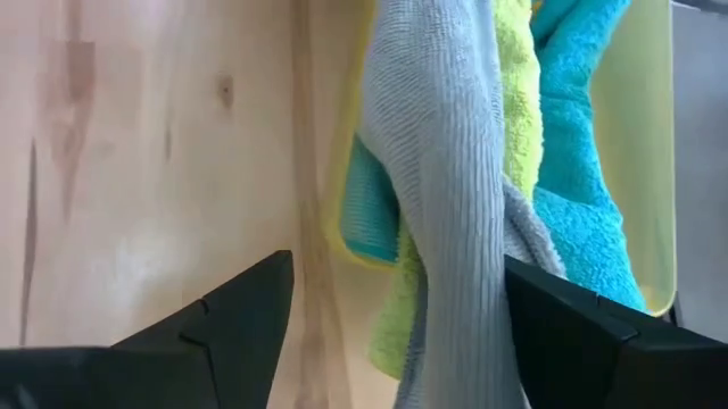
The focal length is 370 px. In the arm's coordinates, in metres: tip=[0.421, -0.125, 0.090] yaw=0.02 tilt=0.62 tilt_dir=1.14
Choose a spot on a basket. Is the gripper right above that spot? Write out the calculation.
Basket: at (654, 170)
Going straight down, the gripper lands at: (327, 270)
Gap right in the image ≈ 0.182 m
Gap up in the image ≈ 0.056 m
Image right, in the arm's axes = (cos(yaw), sin(yaw)) = (cos(0.02), sin(0.02)) = (1.000, 0.020)
Image up, in the arm's axes = (-sin(yaw), cos(yaw)) = (-0.020, 1.000)
Move = gap right × image right + gap up × image up = 0.182 × (1.000, 0.020) + 0.056 × (-0.020, 1.000) = (0.181, 0.060) m
New position = tip + move = (0.421, -0.125) + (0.181, 0.060) = (0.602, -0.065) m
Length of the move = √(0.181² + 0.060²) = 0.191 m
Lined up (within 0.02 m)? 0.191 ≥ 0.02, so no
